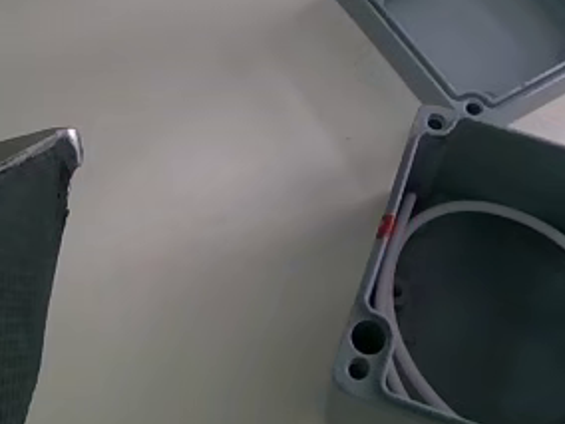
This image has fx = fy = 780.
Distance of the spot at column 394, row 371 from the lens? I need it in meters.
0.182
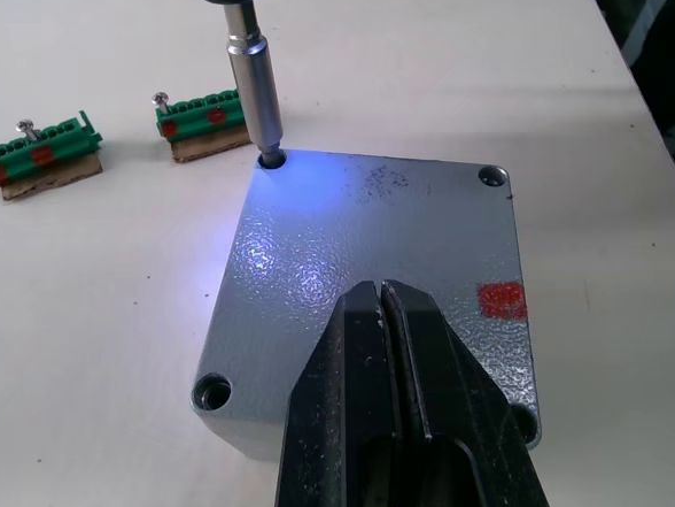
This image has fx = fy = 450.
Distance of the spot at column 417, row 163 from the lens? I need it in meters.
0.132
